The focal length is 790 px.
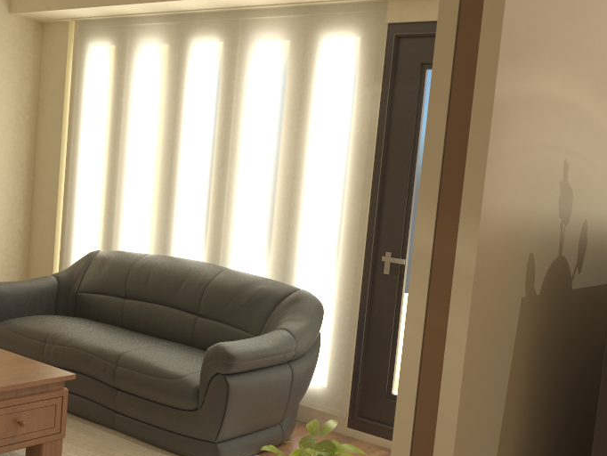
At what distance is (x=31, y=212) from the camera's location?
6.67 metres

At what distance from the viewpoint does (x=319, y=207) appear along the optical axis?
4884mm

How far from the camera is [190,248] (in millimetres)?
5540

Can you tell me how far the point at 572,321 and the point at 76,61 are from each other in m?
5.45

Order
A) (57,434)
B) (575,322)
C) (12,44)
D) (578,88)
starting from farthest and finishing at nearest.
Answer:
(12,44) > (57,434) > (575,322) > (578,88)

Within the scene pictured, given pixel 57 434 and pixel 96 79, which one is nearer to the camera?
pixel 57 434

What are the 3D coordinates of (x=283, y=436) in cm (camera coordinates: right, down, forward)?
(-11, 118, 443)

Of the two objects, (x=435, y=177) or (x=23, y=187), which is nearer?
(x=435, y=177)

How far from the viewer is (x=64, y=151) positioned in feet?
21.2

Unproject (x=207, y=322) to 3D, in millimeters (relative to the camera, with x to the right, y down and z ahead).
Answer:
(-586, 582, 4832)

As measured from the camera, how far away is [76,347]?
4640 millimetres

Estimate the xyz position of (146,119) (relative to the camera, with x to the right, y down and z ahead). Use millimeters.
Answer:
(-1143, -785, 5817)

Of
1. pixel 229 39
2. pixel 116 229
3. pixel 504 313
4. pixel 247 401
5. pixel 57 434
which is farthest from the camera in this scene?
pixel 116 229

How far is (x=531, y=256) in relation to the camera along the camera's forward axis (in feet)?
4.55

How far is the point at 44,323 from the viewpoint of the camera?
197 inches

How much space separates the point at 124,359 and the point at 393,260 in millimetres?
1628

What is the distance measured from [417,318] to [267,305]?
11.3ft

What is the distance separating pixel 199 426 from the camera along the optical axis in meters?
4.05

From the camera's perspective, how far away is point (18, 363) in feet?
12.8

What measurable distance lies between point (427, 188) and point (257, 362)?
2976mm

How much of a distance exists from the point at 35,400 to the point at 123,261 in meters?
1.86

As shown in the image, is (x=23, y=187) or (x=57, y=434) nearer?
(x=57, y=434)

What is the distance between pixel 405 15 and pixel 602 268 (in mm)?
3076
